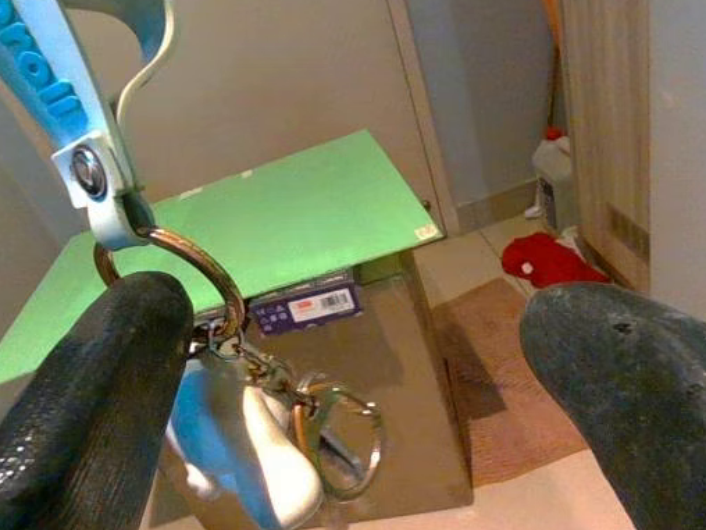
### Distance of the surface at x=291, y=274 from the lens (mm)?
It's roughly 693 millimeters from the lens.

### Depth estimate for the keys located at x=257, y=422, please. (Unit: mm)
Around 110 millimeters.

### Identify whichever of the surface at x=132, y=426 and the surface at x=467, y=470 lies farther from the camera.
That's the surface at x=467, y=470.

### What's the z-distance of the surface at x=378, y=180 from the camera (mm)?
It's about 843 millimeters away.

### What is the depth value of the surface at x=630, y=362 (mm)?
77 millimeters.

### Range to the surface at x=637, y=241 (mm)?
Roughly 1037 millimeters.

### the depth at the surface at x=489, y=384 (mm)?
Looks like 1110 millimeters.

